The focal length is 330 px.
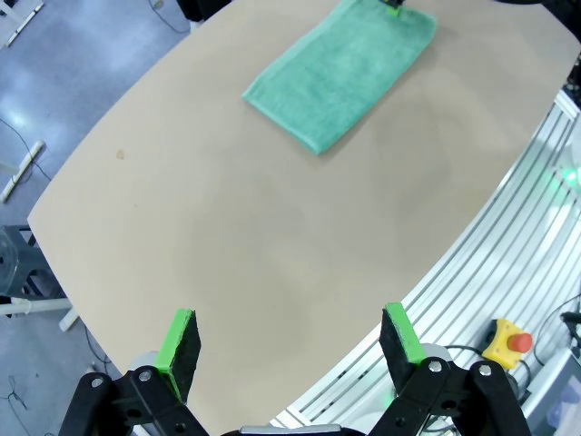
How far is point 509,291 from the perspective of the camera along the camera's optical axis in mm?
562

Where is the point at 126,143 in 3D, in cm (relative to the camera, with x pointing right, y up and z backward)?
(-29.3, 14.4, -52.9)

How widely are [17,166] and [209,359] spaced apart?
198.0cm

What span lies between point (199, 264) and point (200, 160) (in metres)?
0.166

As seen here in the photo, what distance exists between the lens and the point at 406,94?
0.492m

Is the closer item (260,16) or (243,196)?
(243,196)

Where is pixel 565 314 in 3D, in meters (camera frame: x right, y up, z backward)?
(0.565, -0.187, -0.485)

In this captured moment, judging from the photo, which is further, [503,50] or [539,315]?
[539,315]

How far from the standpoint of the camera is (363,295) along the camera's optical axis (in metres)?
0.458

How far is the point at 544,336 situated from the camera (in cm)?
53.8

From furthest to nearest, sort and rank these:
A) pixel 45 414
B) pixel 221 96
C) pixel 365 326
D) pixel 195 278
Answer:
pixel 45 414
pixel 221 96
pixel 195 278
pixel 365 326

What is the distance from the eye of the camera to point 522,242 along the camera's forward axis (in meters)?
0.571

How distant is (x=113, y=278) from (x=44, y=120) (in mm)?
1847

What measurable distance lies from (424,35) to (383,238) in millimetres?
383

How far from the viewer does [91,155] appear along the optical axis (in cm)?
53.4

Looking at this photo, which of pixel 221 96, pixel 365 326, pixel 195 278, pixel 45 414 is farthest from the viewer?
pixel 45 414

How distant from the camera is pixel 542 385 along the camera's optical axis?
0.473 m

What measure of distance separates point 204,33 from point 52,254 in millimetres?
519

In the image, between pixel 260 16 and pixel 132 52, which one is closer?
pixel 260 16

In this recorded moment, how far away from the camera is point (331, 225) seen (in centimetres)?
47.6

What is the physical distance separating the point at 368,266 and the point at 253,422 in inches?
11.80

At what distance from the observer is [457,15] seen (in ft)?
1.658

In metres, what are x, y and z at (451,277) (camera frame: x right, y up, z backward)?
(0.313, -0.104, -0.579)
